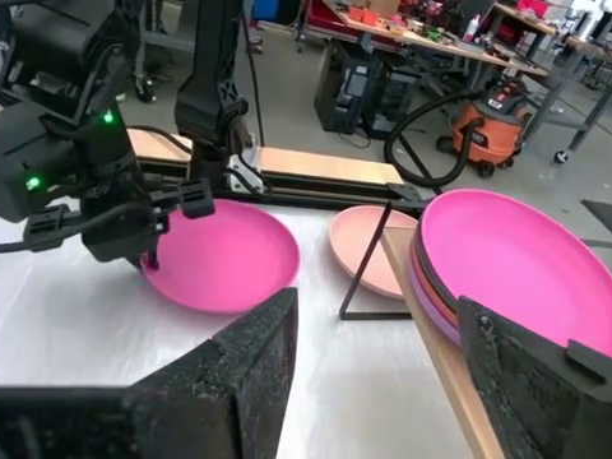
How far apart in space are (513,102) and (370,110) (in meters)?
0.98

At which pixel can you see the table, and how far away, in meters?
[63,338], 0.409 meters

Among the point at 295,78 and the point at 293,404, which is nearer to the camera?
the point at 293,404

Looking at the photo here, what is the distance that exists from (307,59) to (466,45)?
1.46 metres

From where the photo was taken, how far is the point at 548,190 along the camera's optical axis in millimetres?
2834

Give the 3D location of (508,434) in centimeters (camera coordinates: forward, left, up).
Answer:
(7.7, -4.0, -4.0)

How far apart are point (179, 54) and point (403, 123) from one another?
172.0cm

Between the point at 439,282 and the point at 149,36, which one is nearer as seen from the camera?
the point at 439,282

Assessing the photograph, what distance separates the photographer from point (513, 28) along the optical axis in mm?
3397

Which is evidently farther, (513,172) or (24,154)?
(513,172)

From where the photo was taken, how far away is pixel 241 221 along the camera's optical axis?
1.916 ft

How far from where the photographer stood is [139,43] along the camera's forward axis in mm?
339

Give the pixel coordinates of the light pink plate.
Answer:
[361, 242]

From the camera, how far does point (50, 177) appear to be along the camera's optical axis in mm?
336

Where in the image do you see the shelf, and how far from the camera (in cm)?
(435, 334), 32.3 cm

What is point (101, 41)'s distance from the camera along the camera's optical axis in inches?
12.31

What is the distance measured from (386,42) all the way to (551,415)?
123.75 inches

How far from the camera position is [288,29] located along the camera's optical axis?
3983 millimetres

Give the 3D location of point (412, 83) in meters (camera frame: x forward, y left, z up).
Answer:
(2.744, -0.724, 0.989)

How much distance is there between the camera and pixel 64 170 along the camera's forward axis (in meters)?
0.34
